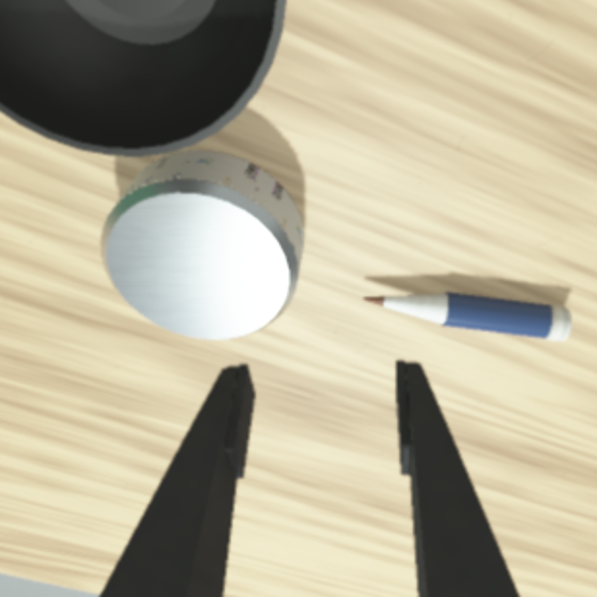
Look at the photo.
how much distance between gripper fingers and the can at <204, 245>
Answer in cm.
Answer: Approx. 13.4 centimeters.
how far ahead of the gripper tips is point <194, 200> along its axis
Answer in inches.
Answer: Approx. 4.3 inches.
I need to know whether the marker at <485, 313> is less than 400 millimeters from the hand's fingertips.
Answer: Yes.
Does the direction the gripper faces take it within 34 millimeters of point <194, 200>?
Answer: No.
